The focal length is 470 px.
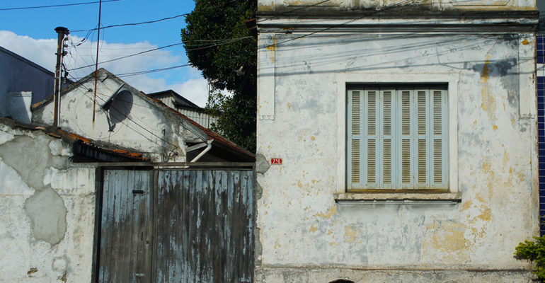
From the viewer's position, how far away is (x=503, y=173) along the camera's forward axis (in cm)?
684

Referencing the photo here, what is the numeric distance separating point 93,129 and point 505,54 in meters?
9.08

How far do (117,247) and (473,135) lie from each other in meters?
5.51

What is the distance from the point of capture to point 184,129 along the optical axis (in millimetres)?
10984

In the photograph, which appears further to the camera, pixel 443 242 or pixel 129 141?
pixel 129 141

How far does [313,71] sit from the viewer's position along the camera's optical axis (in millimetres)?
6996

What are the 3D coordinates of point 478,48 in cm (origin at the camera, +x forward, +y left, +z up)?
(701, -306, 138)

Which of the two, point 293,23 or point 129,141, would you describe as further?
point 129,141

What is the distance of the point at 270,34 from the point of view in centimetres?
705

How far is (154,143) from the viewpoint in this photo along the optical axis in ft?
36.3

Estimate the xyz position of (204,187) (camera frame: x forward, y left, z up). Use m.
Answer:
(7.05, 1.01, -0.69)

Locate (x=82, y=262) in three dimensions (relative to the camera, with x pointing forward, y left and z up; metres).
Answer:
(6.96, 2.80, -1.78)

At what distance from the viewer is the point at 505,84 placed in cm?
695

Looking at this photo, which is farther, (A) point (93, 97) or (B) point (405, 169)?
(A) point (93, 97)

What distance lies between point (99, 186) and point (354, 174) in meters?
3.80

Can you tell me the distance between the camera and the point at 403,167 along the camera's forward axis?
7.04 m

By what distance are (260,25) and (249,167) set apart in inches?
83.5

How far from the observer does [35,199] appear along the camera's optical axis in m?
7.00

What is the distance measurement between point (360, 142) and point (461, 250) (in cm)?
211

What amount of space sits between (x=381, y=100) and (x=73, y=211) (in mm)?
4888

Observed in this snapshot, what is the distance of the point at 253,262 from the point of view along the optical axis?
22.7 ft
